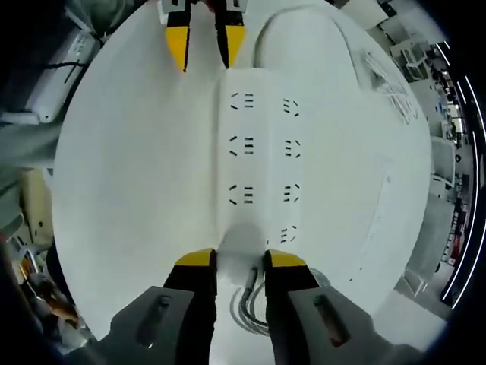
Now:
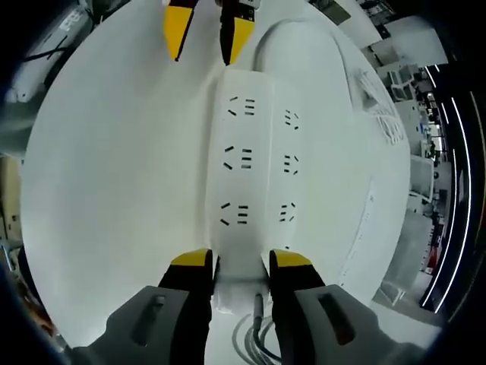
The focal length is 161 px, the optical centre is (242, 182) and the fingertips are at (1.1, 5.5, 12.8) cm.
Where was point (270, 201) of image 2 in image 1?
[273, 183]
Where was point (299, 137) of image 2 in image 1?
[300, 123]
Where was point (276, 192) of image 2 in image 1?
[279, 174]
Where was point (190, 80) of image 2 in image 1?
[196, 82]
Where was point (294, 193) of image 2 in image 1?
[297, 175]
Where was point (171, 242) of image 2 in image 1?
[185, 229]
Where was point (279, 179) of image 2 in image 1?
[280, 163]
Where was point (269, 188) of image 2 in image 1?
[272, 171]
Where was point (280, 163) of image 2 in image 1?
[281, 148]
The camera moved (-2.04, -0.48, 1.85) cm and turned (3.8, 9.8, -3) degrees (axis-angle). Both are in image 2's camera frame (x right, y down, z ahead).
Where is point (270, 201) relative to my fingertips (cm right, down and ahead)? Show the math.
Same point in image 1: (273, 183)
Lens distortion: small
Without the rotation = (273, 183) rotated by (-3.8, -9.8, 3) degrees = (245, 194)
Parallax in x = 245 - 270 = -25 px
Pixels from centre = 245 - 242 = 3 px
Depth = (focal length * move right - pixels from centre * move ahead) / parallax = (161 * (-2.04) - 3 * 1.85) / (-25) = (-328.44 - 5.55) / (-25) = -333.99 / (-25) = 13.4 cm
Right of the camera = (x - centre x) * depth / focal length = (270 - 242) * 13.4 / 161 = 2.3 cm
Down from the camera = (y - centre y) * depth / focal length = (201 - 182) * 13.4 / 161 = 1.6 cm
Offset = (right, down, depth) - fingertips = (2.3, 1.6, 13.4) - (1.1, 5.5, 12.8) = (1.2, -3.9, 0.6) cm
Would closing now pinch that exact spot? no
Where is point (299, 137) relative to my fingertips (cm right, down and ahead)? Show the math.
Same point in image 1: (300, 123)
Lens distortion: small
Without the rotation = (300, 123) rotated by (-3.8, -9.8, 3) degrees = (272, 139)
Parallax in x = 272 - 299 = -27 px
Pixels from centre = 272 - 242 = 30 px
Depth = (focal length * move right - pixels from centre * move ahead) / parallax = (161 * (-2.04) - 30 * 1.85) / (-27) = (-328.44 - 55.5) / (-27) = -383.94 / (-27) = 14.2 cm
Right of the camera ~ 5.5 cm
Down from the camera ~ -4.3 cm
Offset = (right, down, depth) - fingertips = (5.5, -4.3, 14.2) - (1.1, 5.5, 12.8) = (4.4, -9.8, 1.4) cm
Would closing now pinch that exact spot? no
